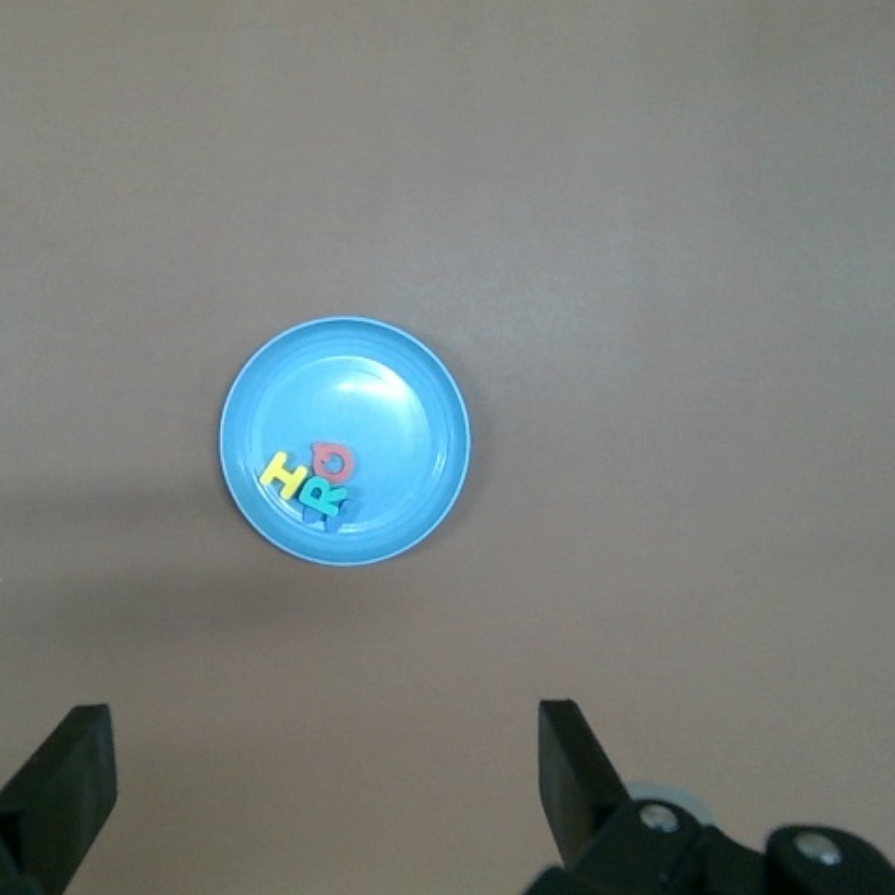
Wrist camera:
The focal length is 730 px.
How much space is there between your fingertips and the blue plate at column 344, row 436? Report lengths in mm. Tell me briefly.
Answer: The blue plate lies roughly 430 mm from the fingertips.
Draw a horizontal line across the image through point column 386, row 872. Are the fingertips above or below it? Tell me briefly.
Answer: The fingertips appear above point column 386, row 872 in the image.
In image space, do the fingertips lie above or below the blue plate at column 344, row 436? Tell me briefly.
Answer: The fingertips appear below the blue plate at column 344, row 436 in the image.
